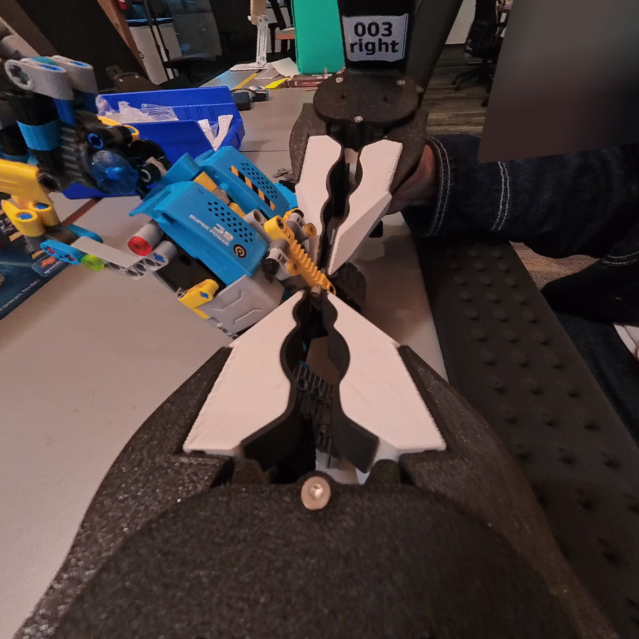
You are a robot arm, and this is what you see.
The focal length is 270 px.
Relative to the camera, the yellow toothed rack @ (304, 257) sits at a depth of 142 mm.
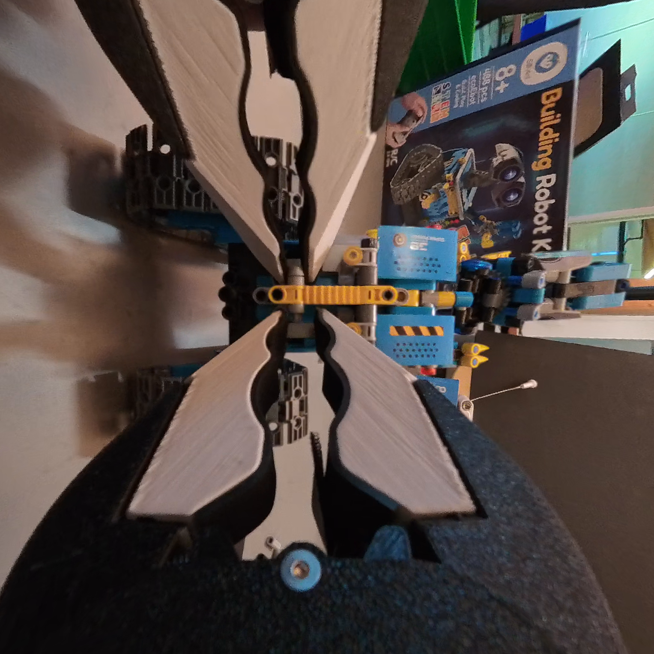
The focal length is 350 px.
Relative to the camera, the kit box @ (486, 147) sits at a depth of 460 mm.
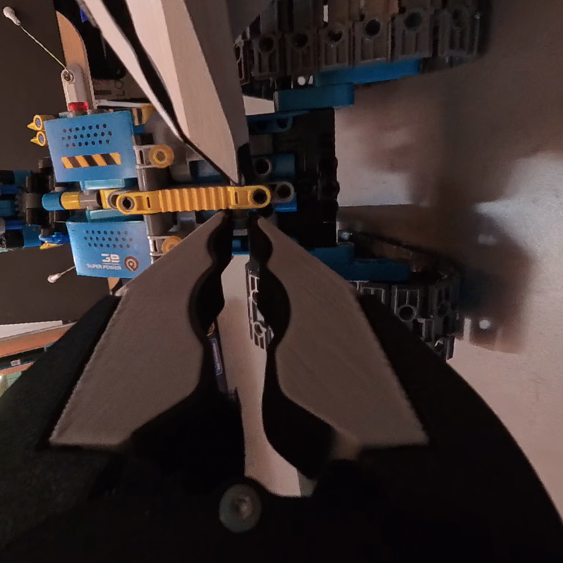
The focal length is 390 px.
Relative to the camera, the yellow toothed rack @ (191, 199) sits at a depth of 132 mm.
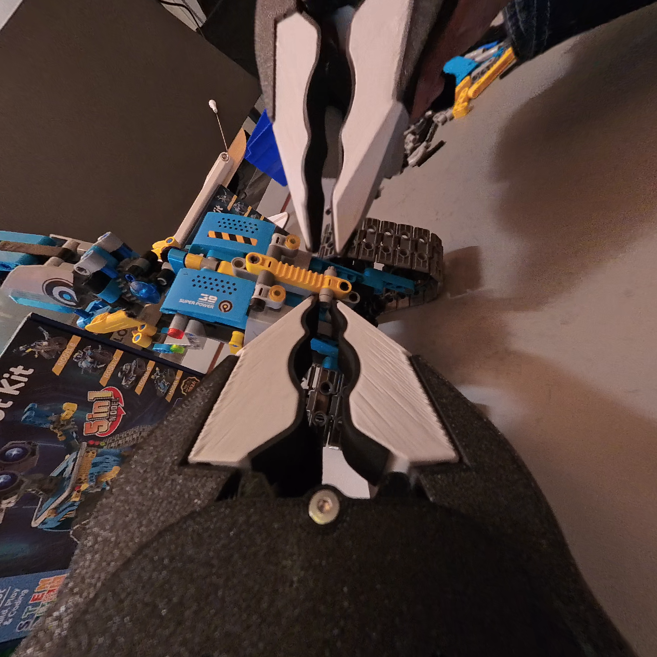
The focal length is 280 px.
Relative to the camera, the yellow toothed plastic bar @ (302, 275) sits at a depth of 144 mm.
